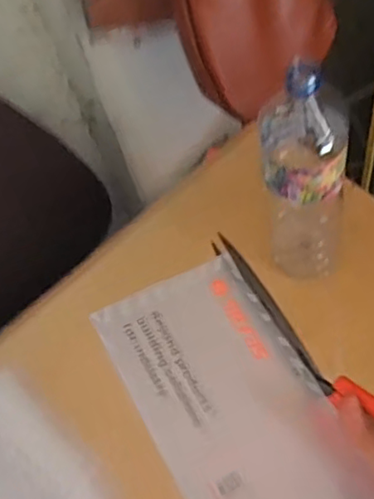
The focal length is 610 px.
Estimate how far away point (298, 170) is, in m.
0.593
